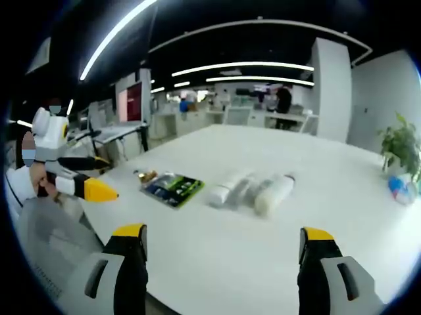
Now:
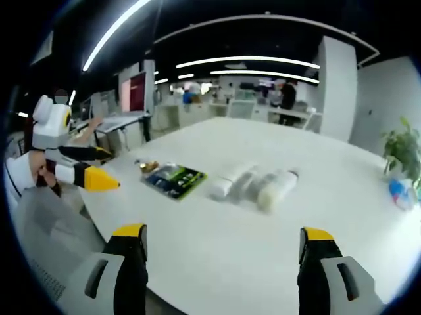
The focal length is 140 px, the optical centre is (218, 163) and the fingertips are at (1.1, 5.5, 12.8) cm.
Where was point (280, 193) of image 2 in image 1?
[277, 198]
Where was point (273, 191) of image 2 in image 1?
[270, 196]
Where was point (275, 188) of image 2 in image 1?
[272, 193]
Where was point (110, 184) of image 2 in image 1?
[109, 195]
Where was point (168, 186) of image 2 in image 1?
[167, 195]
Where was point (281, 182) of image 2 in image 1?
[278, 187]
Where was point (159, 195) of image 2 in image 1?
[158, 203]
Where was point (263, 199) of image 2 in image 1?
[260, 205]
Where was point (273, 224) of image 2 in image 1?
[271, 229]
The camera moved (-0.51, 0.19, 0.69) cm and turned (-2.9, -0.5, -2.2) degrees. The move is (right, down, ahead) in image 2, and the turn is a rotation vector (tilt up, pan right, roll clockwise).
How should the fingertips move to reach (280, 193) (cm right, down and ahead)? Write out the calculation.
In image 1: (277, 198)
Lens distortion: small
Without the rotation = (277, 198) rotated by (2.9, 0.5, 2.2) degrees = (277, 193)
Parallax in x = 277 − 280 = -3 px, too small to triangulate
Depth by eye ≈ 26.0 cm
Right of the camera ≈ 12.7 cm
Down from the camera ≈ 6.0 cm
From the fingertips = (right, down, depth) − fingertips = (12.7, 6.0, 26.0) − (1.1, 5.5, 12.8) = (11.6, 0.5, 13.2) cm
Between the fingers? no
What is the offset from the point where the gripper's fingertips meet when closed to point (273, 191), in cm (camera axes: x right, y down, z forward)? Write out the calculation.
In image 1: (270, 196)
Lens distortion: small
Without the rotation = (270, 196) rotated by (2.9, 0.5, 2.2) degrees = (270, 191)
Parallax in x = 270 − 273 = -3 px, too small to triangulate
Depth by eye ≈ 25.9 cm
Right of the camera ≈ 11.1 cm
Down from the camera ≈ 5.5 cm
From the fingertips = (right, down, depth) − fingertips = (11.1, 5.5, 25.9) − (1.1, 5.5, 12.8) = (10.0, 0.0, 13.1) cm
Between the fingers? no
